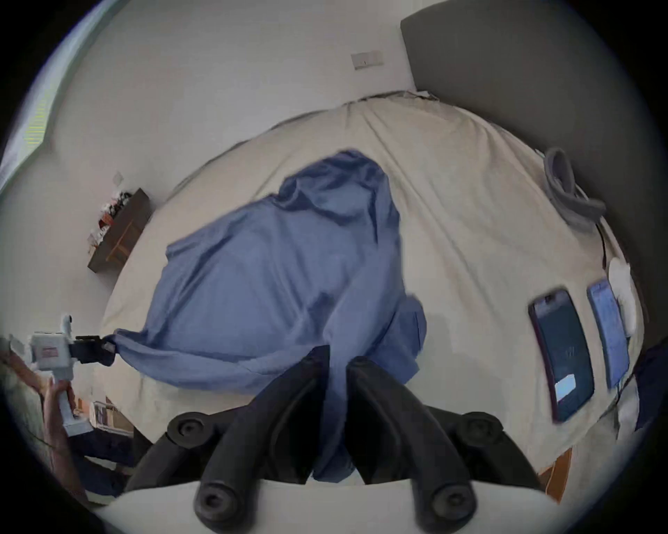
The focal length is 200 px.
**Question:** How do the spot at pixel 393,100 and the spot at pixel 470,402 compare, which is closer to the camera?
**Answer:** It looks like the spot at pixel 470,402 is nearer.

**Question:** How do the spot at pixel 207,125 and the spot at pixel 371,139 compare, which is closer to the camera?
**Answer:** It looks like the spot at pixel 371,139 is nearer.

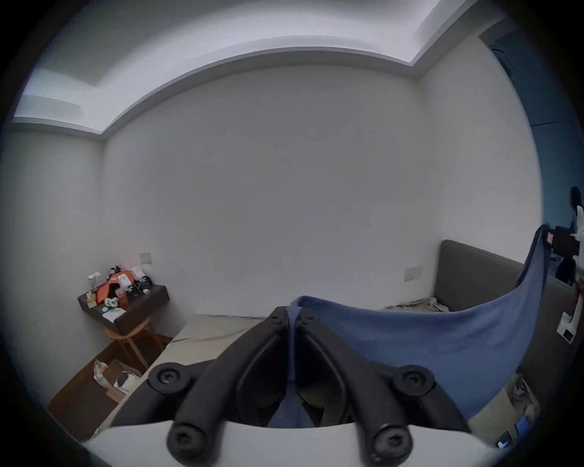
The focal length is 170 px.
**Question:** How do the spot at pixel 234,352 and the spot at pixel 295,134 compare, which is closer to the camera?
**Answer:** It looks like the spot at pixel 234,352 is nearer.

